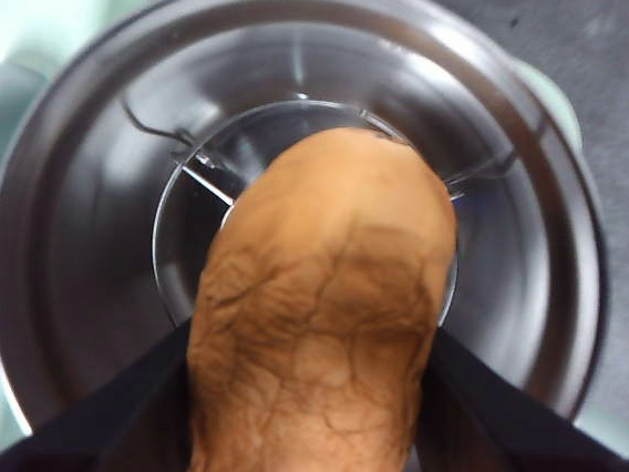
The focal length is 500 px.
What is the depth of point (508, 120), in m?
0.11
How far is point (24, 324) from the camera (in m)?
0.14
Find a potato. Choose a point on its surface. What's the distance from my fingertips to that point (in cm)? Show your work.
Where the fingertips would meet: at (304, 324), depth ≈ 12.3 cm
Potato: at (325, 307), depth ≈ 8.5 cm
Forward = object depth - fingertip depth = 8.5 - 12.3 = -3.8 cm
Right of the fingertips ≈ 0.3 cm
Down from the fingertips ≈ -1.2 cm
Straight-line distance = √(forward² + right² + down²) = √((-3.8)² + 0.3² + (-1.2)²) = 4.0 cm
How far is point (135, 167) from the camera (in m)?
0.15
